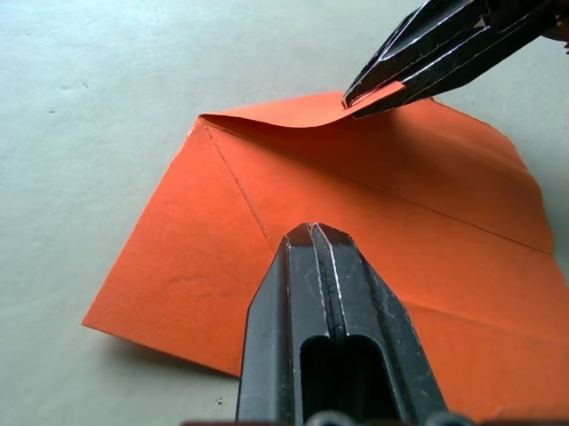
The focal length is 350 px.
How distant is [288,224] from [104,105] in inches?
2.84

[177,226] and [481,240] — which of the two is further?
[481,240]

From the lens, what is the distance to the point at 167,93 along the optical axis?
0.407 ft

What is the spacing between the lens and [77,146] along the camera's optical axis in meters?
0.10

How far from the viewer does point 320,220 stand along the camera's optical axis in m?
0.11

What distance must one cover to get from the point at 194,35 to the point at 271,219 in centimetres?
9.5

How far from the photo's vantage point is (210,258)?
91 millimetres

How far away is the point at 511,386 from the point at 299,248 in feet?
0.24

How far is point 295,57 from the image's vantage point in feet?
0.52

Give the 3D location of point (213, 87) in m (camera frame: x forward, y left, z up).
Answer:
(0.132, 0.027, 0.047)

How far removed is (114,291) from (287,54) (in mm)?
126

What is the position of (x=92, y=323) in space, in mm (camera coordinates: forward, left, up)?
(77, 42, -25)

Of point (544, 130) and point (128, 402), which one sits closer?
point (128, 402)

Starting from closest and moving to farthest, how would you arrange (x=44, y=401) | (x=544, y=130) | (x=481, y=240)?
1. (x=44, y=401)
2. (x=481, y=240)
3. (x=544, y=130)

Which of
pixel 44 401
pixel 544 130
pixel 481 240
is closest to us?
pixel 44 401

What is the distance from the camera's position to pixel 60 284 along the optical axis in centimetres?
8.1

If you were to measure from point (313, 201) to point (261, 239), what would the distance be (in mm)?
23

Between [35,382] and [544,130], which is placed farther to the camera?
[544,130]

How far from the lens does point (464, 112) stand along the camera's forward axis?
0.18m

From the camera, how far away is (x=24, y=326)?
0.07 m

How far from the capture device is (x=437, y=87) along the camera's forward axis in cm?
12.2

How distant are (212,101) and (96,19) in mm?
60

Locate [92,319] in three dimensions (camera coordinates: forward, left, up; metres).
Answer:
(0.077, 0.043, -0.024)
